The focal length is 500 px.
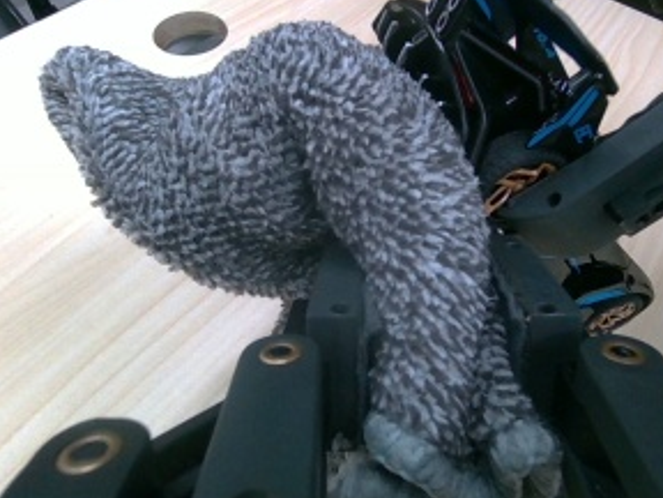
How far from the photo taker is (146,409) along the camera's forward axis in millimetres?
218

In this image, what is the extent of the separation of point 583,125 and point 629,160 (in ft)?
0.063

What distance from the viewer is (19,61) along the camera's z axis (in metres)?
0.334

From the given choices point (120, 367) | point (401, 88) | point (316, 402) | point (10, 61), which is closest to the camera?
point (316, 402)

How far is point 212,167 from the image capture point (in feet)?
0.289

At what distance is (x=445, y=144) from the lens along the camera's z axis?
0.081 m

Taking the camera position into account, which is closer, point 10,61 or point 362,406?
point 362,406

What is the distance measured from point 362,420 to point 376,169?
0.039 m

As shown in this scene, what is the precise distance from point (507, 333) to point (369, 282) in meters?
0.023

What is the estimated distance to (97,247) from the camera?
26.0cm

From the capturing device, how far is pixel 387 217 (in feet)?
0.255

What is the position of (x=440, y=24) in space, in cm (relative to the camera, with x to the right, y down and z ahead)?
(2.4, -4.8, 10.5)

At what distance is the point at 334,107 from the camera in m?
0.080

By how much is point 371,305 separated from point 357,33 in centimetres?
31.8

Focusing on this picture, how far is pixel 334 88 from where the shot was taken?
0.263 feet

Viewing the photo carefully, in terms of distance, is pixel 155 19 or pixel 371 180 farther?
pixel 155 19

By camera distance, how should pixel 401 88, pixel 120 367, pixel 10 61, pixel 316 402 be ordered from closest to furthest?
pixel 316 402, pixel 401 88, pixel 120 367, pixel 10 61

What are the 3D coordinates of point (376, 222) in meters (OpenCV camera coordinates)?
(0.007, -0.004, 0.078)

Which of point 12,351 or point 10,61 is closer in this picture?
point 12,351

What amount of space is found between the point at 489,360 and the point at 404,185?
0.030 metres

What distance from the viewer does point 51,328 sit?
23.7cm

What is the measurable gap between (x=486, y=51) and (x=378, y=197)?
0.166 ft

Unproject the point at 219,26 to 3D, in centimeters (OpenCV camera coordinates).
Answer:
(-7.8, -15.8, 36.0)
